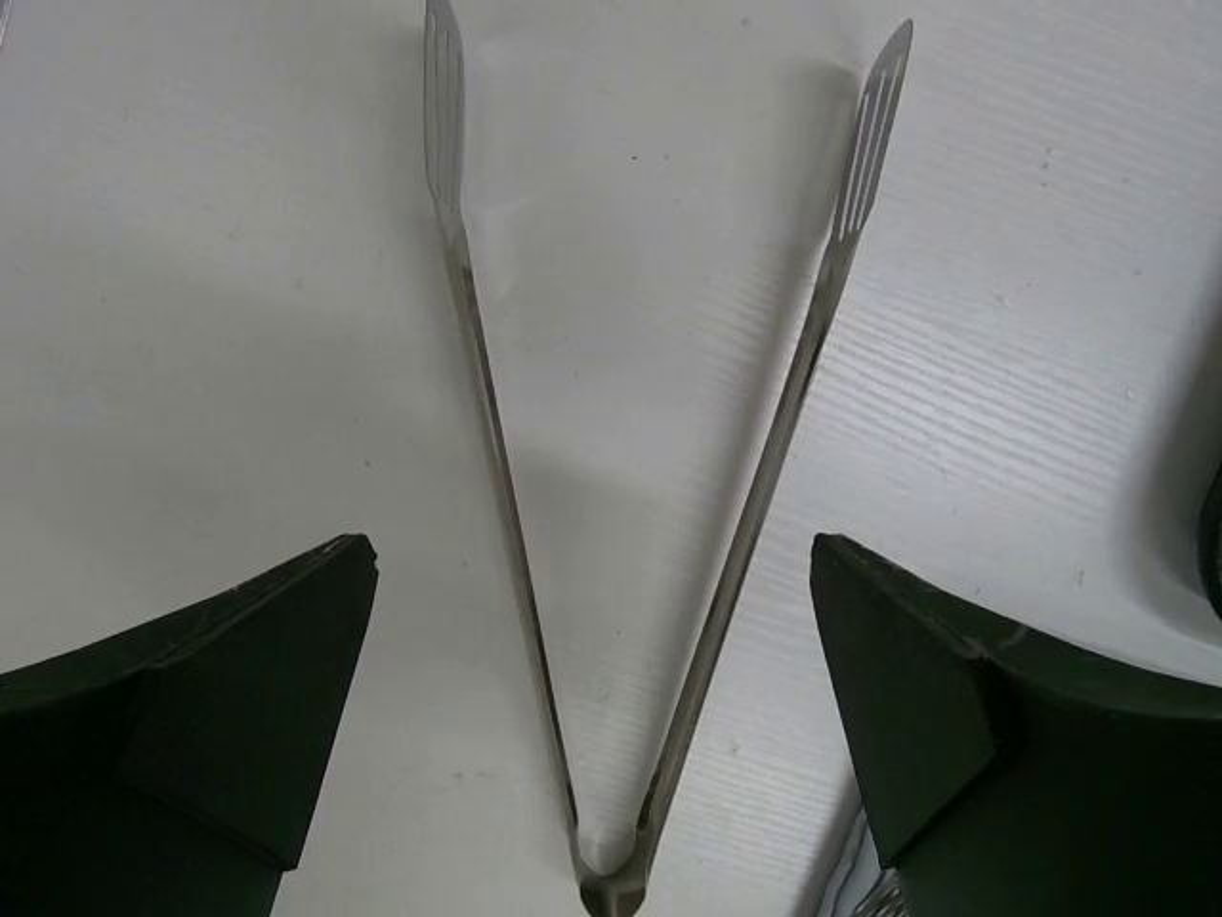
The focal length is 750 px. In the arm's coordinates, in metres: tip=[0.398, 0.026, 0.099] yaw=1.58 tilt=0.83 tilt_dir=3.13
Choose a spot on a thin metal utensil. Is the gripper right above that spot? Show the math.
Thin metal utensil: at (443, 157)
Where the gripper would land: (592, 504)
Error right in the image ~ -0.044 m
Error up in the image ~ 0.105 m
Image right, in the arm's axes = (cos(yaw), sin(yaw)) = (cos(1.58), sin(1.58)) = (-0.009, 1.000)
Image up, in the arm's axes = (-sin(yaw), cos(yaw)) = (-1.000, -0.009)
Move = error right * image right + error up * image up = -0.044 * (-0.009, 1.000) + 0.105 * (-1.000, -0.009) = (-0.105, -0.045) m
Goal = tip + move = (0.398, 0.026) + (-0.105, -0.045) = (0.293, -0.019) m
Distance to move = sqrt((-0.105)**2 + (-0.045)**2) = 0.114 m
Lined up (within 0.02 m)? 0.114 >= 0.02, so no
